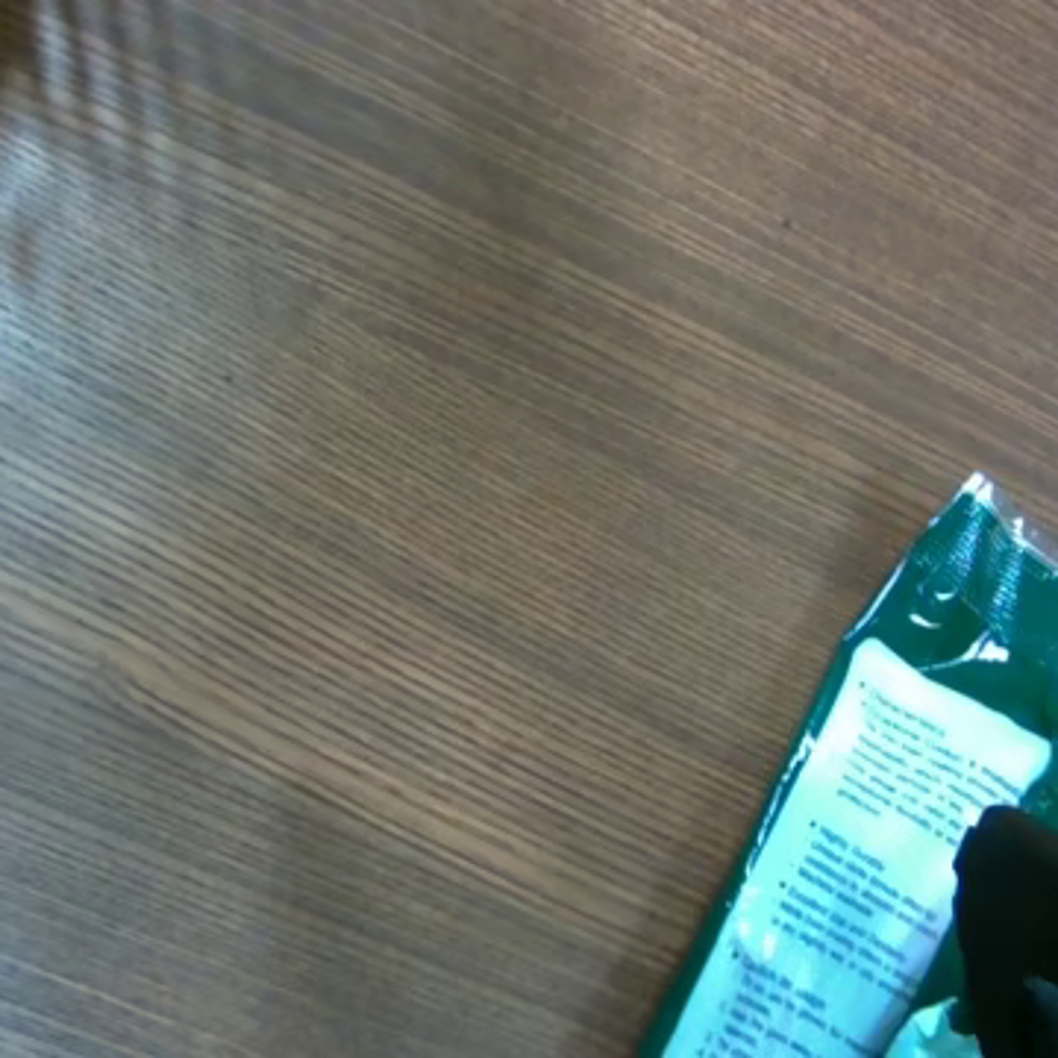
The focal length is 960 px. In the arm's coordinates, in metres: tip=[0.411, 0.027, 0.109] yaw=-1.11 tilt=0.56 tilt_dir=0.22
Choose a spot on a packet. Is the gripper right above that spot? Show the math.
Packet: pixel (1018, 692)
Spot straight below the gripper: (377, 727)
Offset right in the image ≈ 0.149 m
Offset up in the image ≈ 0.008 m
Image right, in the arm's axes = (cos(yaw), sin(yaw)) = (cos(-1.11), sin(-1.11)) = (0.445, -0.896)
Image up, in the arm's axes = (-sin(yaw), cos(yaw)) = (0.896, 0.445)
Move = offset right × image right + offset up × image up = 0.149 × (0.445, -0.896) + 0.008 × (0.896, 0.445) = (0.073, -0.130) m
Target = tip + move = (0.411, 0.027) + (0.073, -0.130) = (0.484, -0.103) m
Distance to move = √(0.073² + (-0.130)²) = 0.149 m
Lined up (within 0.02 m)? 0.149 ≥ 0.02, so no
